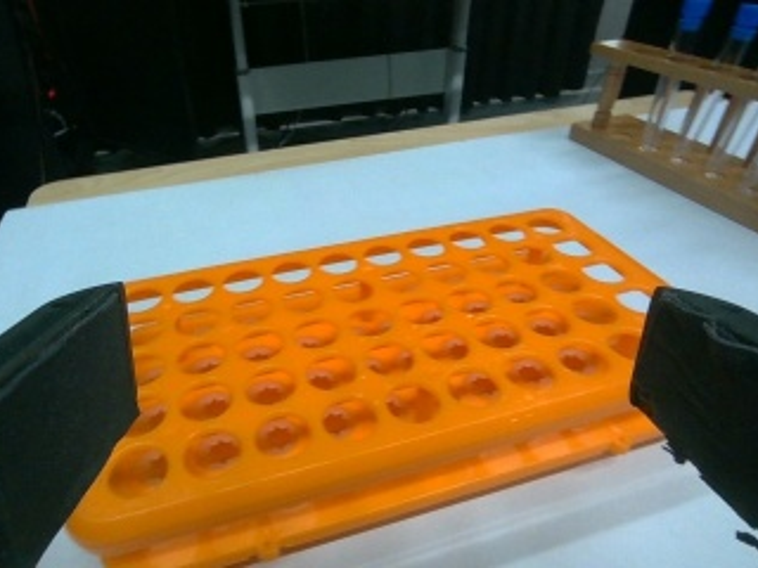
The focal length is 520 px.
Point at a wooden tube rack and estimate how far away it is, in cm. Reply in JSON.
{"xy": [612, 136], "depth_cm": 45.9}
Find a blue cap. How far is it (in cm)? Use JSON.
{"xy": [749, 29], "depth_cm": 34.4}
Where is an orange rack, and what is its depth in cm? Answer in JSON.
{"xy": [377, 375], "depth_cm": 18.8}
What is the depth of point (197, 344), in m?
0.205
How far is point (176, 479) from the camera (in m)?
0.155
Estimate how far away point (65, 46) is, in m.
1.762
